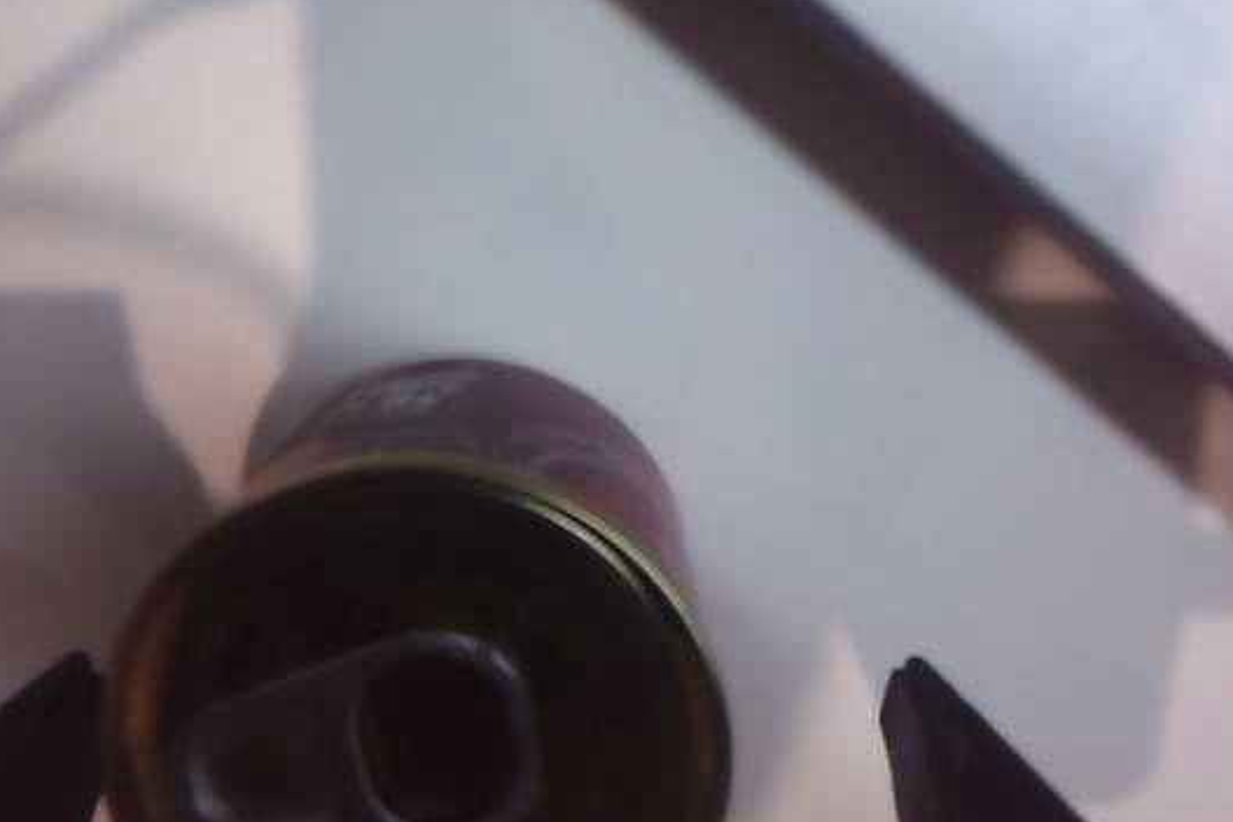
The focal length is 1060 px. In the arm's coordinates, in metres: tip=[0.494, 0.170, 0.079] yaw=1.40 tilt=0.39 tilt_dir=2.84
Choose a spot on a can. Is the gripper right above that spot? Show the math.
Can: pixel (433, 638)
Spot straight below the gripper: (500, 697)
Gap right in the picture ≈ -0.006 m
Gap up in the picture ≈ 0.005 m
Picture right, in the arm's axes = (cos(yaw), sin(yaw)) = (cos(1.40), sin(1.40)) = (0.170, 0.985)
Picture up, in the arm's axes = (-sin(yaw), cos(yaw)) = (-0.985, 0.170)
Move = gap right * picture right + gap up * picture up = -0.006 * (0.170, 0.985) + 0.005 * (-0.985, 0.170) = (-0.006, -0.005) m
New position = tip + move = (0.494, 0.170) + (-0.006, -0.005) = (0.488, 0.165) m
Distance to move = sqrt((-0.006)^2 + (-0.005)^2) = 0.008 m
Lined up (within 0.02 m)? 0.008 < 0.02, so yes
